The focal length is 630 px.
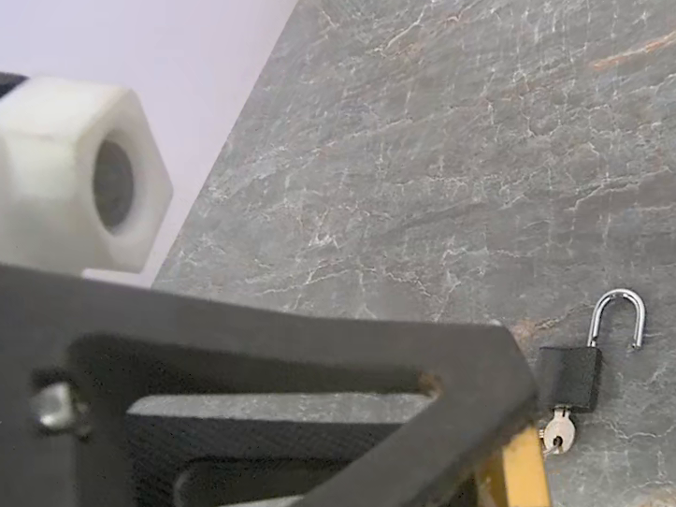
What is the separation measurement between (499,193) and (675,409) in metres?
0.178

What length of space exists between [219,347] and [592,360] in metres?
0.215

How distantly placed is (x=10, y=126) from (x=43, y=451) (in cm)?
8.6

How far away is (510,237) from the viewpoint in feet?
1.171

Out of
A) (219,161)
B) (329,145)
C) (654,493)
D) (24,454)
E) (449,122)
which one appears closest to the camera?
(24,454)

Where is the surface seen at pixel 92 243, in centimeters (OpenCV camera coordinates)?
(-4.8, -0.1, 16.0)

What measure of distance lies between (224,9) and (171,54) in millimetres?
77

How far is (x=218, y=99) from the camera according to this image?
0.742 meters

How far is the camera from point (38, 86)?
0.551 feet

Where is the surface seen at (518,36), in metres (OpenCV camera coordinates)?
(0.126, -0.142, 0.440)

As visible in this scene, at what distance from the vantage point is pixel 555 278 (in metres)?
0.319

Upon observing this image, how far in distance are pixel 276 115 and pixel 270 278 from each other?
0.597 ft

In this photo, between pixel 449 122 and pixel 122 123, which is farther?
pixel 449 122

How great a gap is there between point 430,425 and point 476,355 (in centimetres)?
1.4

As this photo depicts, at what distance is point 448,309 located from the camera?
0.368 m

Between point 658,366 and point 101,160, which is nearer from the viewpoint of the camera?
point 101,160

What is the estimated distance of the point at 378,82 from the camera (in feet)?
1.781

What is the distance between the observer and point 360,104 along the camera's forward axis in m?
0.546

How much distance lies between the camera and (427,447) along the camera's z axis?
9.1cm

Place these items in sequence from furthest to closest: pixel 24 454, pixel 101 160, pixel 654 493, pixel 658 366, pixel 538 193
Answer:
pixel 538 193 > pixel 658 366 > pixel 654 493 > pixel 101 160 > pixel 24 454

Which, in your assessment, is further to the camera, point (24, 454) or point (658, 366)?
point (658, 366)

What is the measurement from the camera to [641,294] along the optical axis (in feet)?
0.904

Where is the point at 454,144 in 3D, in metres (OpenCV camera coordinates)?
(0.081, -0.069, 0.435)
